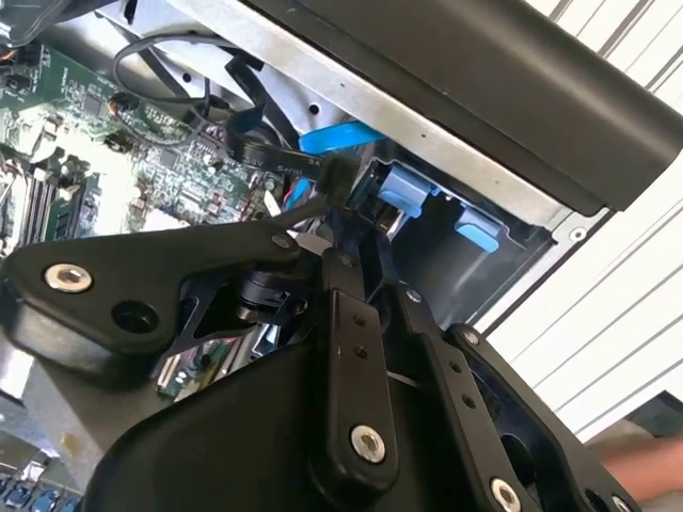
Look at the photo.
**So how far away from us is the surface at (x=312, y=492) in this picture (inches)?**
2.5 inches

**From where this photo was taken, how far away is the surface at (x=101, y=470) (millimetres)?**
53 millimetres

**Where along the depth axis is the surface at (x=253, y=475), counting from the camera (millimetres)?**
61 millimetres

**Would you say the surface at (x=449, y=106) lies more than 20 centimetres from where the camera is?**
no

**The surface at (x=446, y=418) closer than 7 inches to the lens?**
yes

